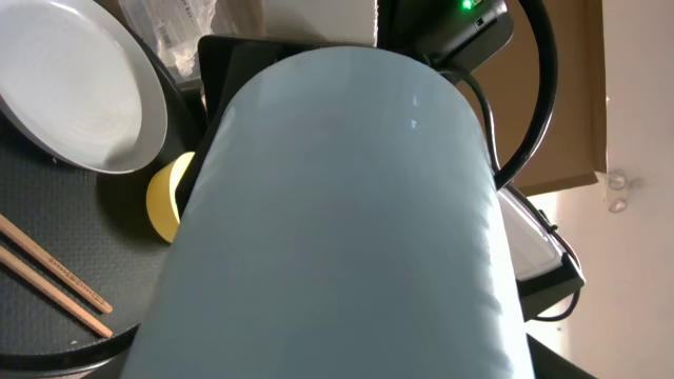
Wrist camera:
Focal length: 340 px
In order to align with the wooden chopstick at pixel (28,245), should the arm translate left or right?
left
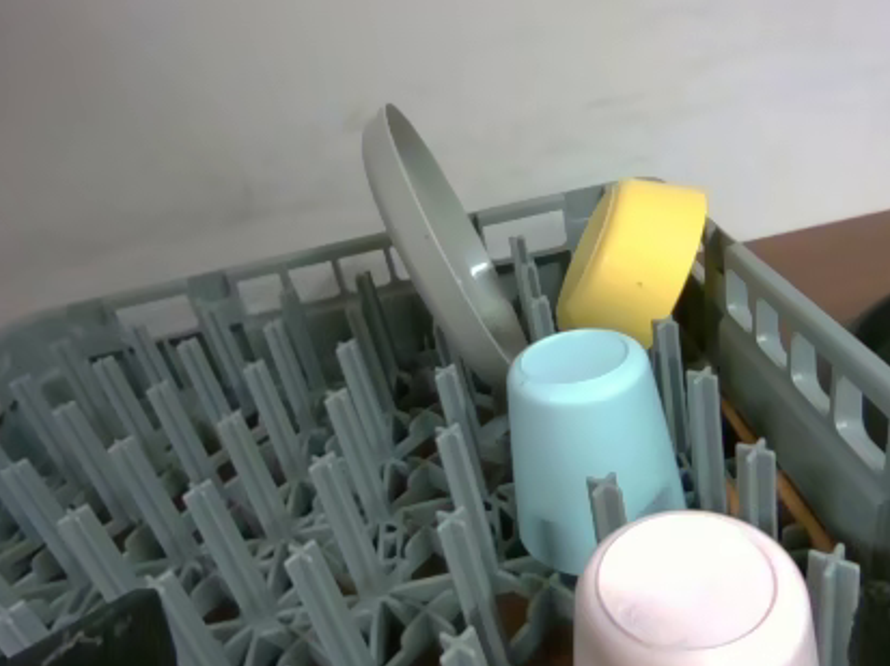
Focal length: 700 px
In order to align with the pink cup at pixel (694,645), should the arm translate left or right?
right
